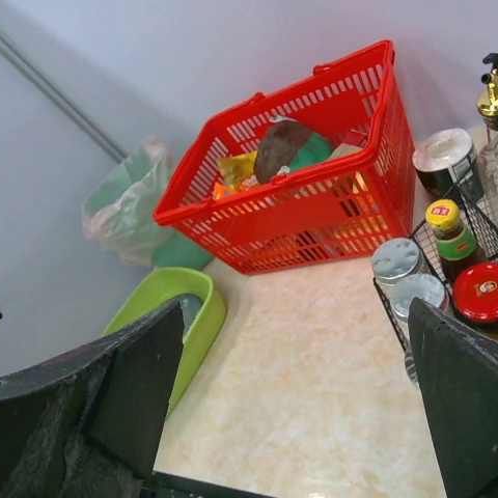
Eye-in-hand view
the lime-green tray at pixel <167, 282>–the yellow bottle cap at pixel <442, 215> distance ... 72.6 cm
farther from camera (the lime-green tray at pixel <167, 282> vs the yellow bottle cap at pixel <442, 215>) ... The lime-green tray
the yellow bottle cap at pixel <442, 215> breadth ... 3.3 cm
